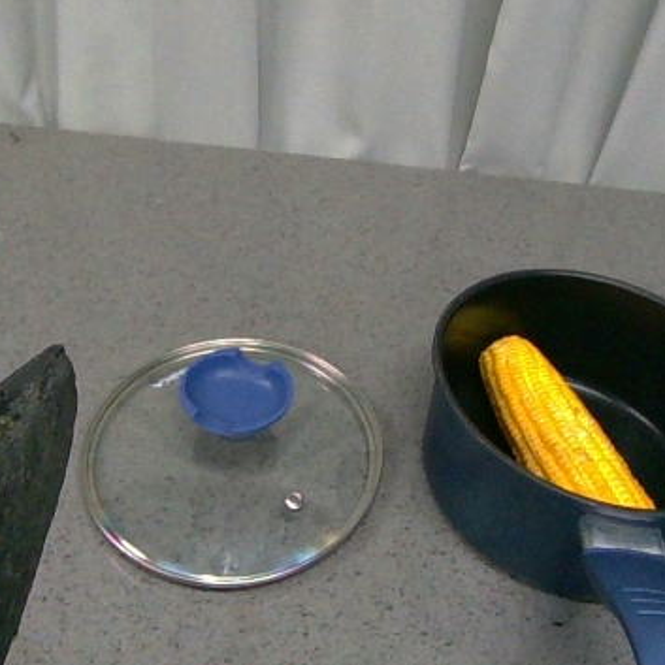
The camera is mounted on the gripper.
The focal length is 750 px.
Give the end-effector-frame move to the corn, all three parts.
a: right: 11 cm / up: 21 cm / forward: 21 cm
b: right: 11 cm / down: 21 cm / forward: 21 cm
c: left: 11 cm / down: 21 cm / forward: 21 cm
d: left: 11 cm / up: 21 cm / forward: 21 cm
b
Relative to the gripper, how far over to the left or right is the pot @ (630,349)?
a: right: 18 cm
b: left: 18 cm
a
The lid @ (245,507) sits on which side of the fingers, left or right?
a: left
b: right
a
